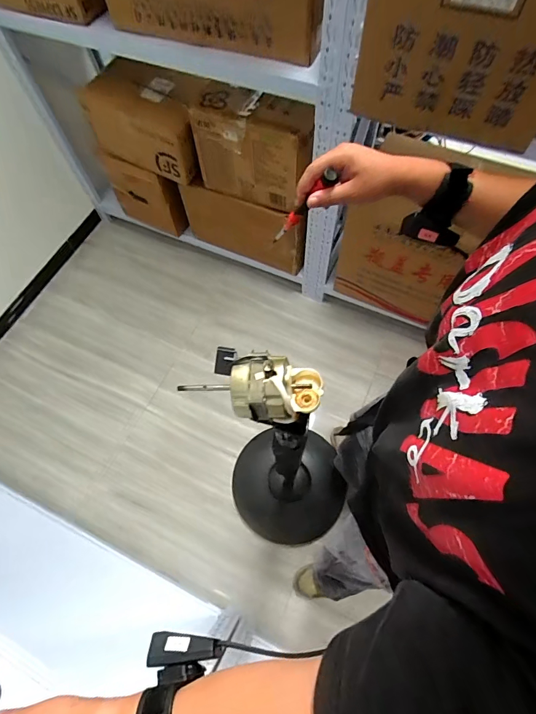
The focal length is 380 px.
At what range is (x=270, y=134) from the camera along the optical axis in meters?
1.143

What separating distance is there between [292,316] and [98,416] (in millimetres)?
918

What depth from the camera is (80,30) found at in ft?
3.446

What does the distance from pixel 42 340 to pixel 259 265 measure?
100.7 centimetres

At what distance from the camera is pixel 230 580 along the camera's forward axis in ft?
4.249

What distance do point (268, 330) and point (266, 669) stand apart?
1409 millimetres

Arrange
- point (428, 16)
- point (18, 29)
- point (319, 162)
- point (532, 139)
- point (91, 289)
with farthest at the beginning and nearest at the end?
point (91, 289), point (18, 29), point (532, 139), point (428, 16), point (319, 162)

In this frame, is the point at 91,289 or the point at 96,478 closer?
the point at 96,478

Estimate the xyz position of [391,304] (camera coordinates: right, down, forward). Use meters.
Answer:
(0.466, -0.199, 1.434)

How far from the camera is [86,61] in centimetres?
118.0

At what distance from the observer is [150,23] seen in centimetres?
97.3

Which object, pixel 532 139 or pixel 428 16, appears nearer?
pixel 428 16

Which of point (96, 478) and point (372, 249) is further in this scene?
point (96, 478)

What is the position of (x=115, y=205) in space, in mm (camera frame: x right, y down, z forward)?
(-686, -681, 1704)

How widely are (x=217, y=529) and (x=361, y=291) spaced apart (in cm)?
104.3

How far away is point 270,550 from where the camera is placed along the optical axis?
132.4 cm

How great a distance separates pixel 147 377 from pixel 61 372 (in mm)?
361

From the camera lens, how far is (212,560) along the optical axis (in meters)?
1.329

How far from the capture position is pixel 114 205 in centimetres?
171.2

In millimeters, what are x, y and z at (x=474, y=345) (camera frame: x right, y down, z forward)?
(160, -9, 295)

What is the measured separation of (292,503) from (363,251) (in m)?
0.910

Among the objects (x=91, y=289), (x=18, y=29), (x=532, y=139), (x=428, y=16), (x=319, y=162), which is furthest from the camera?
(x=91, y=289)

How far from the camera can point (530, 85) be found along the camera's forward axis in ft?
2.317
